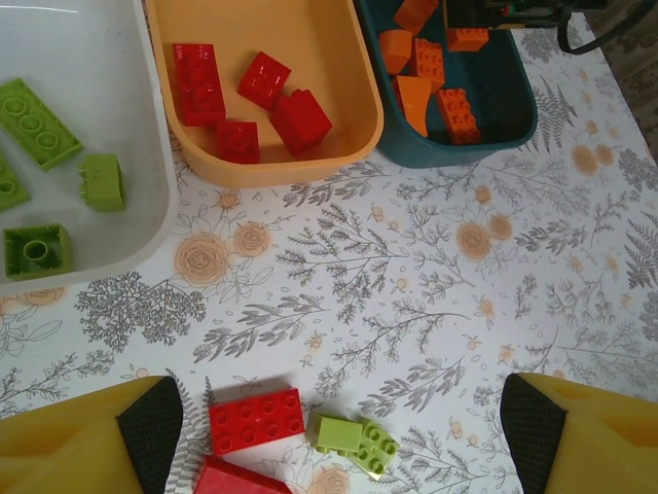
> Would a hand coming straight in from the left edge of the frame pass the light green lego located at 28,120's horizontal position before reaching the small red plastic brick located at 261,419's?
yes
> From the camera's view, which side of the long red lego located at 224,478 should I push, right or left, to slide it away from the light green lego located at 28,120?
left
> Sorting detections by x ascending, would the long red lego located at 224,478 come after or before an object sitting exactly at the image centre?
before
